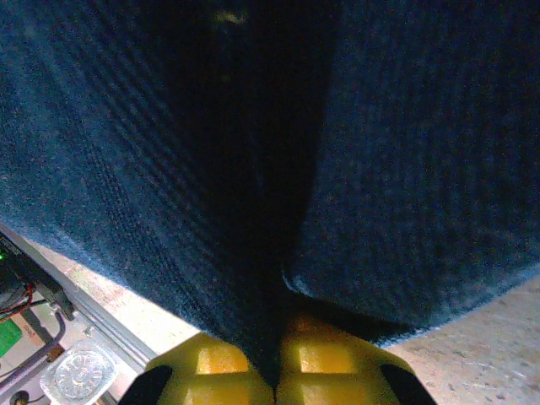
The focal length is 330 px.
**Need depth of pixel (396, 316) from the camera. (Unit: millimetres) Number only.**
69

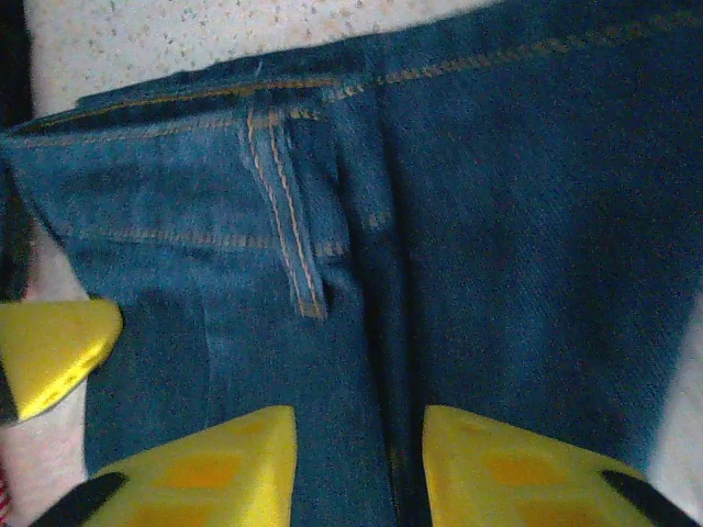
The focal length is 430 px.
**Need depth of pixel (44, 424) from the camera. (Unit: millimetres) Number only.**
346

